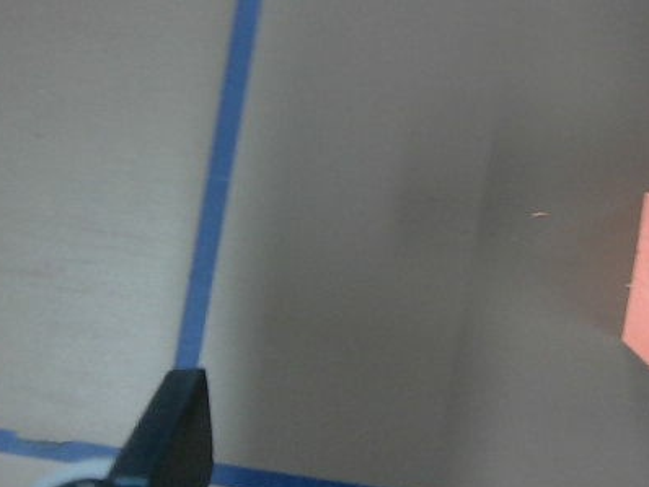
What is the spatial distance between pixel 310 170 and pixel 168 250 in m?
0.066

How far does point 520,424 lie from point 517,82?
0.141 m

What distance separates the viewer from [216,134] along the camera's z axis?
305mm

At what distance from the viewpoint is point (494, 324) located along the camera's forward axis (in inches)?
12.21

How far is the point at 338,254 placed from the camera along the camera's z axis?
31.0 centimetres

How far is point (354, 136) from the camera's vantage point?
0.302 metres

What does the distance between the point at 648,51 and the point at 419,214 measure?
0.111 meters

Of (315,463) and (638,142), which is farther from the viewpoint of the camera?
(315,463)

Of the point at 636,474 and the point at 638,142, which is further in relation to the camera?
the point at 636,474

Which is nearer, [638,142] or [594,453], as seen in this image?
[638,142]

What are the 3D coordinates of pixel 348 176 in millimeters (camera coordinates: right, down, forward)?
(10, -27, 304)

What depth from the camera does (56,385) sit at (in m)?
0.325

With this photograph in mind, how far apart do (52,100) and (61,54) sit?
18mm

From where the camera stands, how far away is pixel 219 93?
0.992 feet

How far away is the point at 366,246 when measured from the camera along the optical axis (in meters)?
0.308

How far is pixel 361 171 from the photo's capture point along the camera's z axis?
0.997 feet

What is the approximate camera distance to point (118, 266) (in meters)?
0.316

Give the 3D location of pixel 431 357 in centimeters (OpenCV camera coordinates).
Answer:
(4.4, 4.7, 31.4)

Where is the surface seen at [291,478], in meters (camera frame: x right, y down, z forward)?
(-0.014, 0.098, 0.325)

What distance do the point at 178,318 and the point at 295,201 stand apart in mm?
68

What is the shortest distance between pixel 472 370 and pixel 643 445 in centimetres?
7.9
